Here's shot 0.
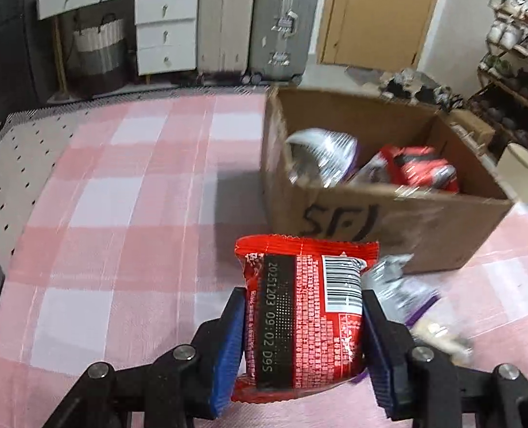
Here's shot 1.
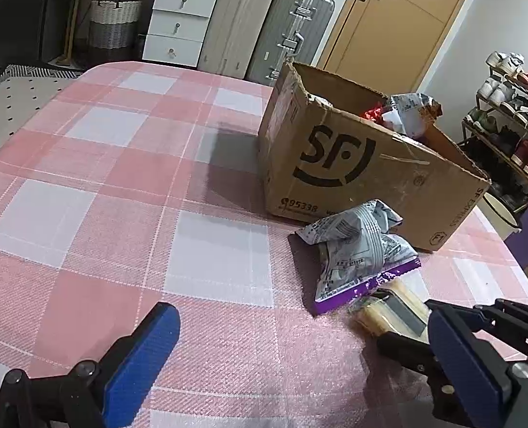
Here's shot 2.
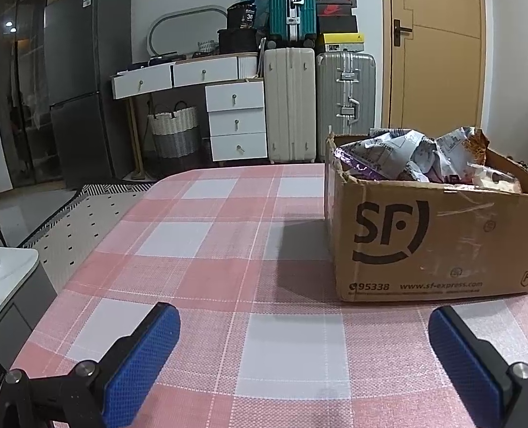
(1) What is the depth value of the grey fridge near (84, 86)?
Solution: 1656 mm
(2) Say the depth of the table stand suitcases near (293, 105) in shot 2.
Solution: 1698 mm
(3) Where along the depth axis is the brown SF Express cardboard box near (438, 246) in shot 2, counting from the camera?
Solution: 180 mm
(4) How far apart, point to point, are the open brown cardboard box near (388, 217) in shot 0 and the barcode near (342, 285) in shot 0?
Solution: 95 mm
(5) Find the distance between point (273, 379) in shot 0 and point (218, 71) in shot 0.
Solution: 1813 mm
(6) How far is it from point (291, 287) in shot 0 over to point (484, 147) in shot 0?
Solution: 1740 mm
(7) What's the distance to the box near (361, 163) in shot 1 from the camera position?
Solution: 208 mm
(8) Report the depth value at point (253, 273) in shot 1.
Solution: 203 mm
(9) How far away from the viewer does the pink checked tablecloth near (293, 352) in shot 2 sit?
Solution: 190 mm
